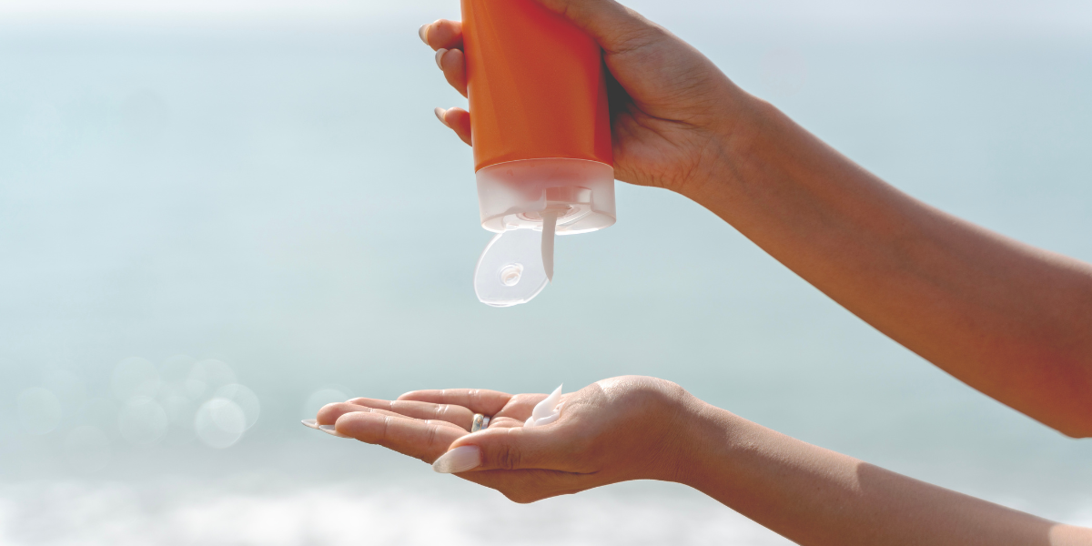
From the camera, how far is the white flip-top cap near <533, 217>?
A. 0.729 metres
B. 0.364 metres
B

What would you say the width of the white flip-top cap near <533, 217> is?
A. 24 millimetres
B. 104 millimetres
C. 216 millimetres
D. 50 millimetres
D

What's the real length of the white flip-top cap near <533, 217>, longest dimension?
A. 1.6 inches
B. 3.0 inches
B

